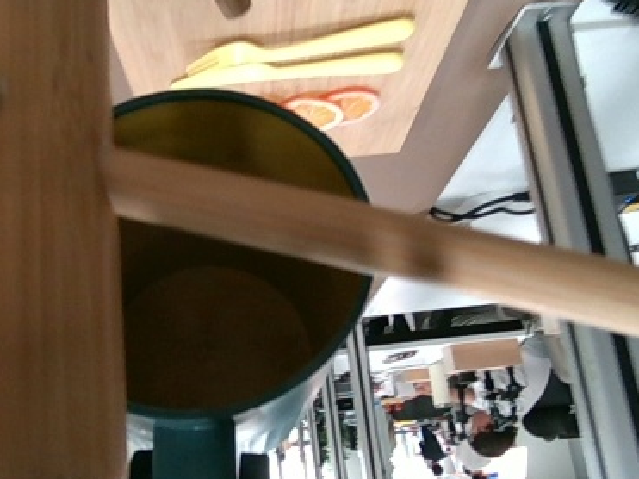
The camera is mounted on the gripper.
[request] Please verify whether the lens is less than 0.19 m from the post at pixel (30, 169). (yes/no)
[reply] yes
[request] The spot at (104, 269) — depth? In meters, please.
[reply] 0.090 m
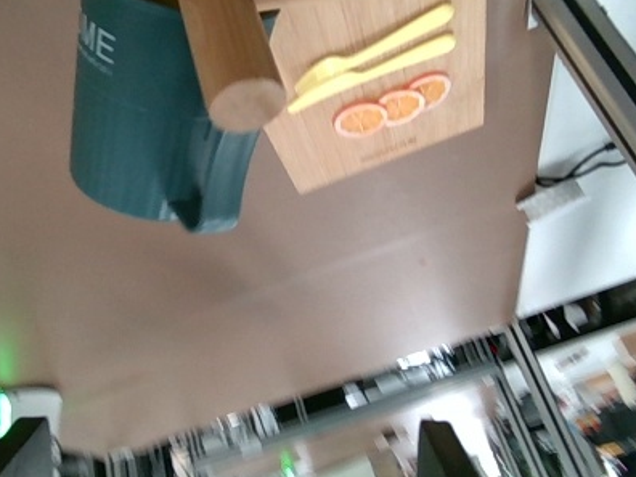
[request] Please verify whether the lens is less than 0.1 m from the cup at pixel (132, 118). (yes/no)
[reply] no
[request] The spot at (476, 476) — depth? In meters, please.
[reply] 0.126 m
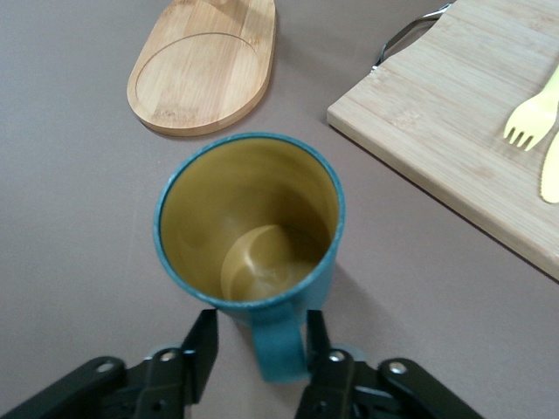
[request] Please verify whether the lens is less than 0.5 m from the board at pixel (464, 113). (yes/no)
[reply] yes
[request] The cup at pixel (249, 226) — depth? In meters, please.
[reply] 0.211 m
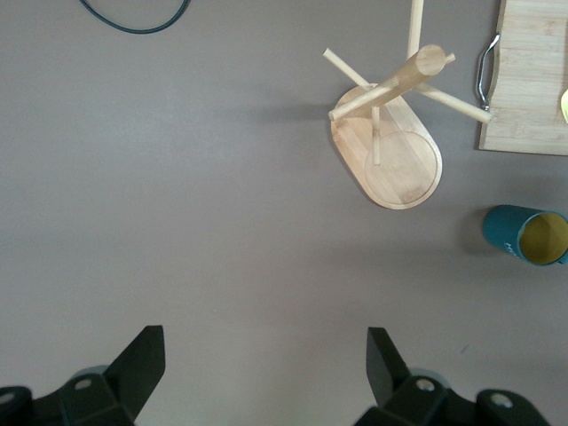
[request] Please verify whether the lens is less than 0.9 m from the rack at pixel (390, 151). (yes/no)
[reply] yes
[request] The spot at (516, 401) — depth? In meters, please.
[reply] 0.094 m
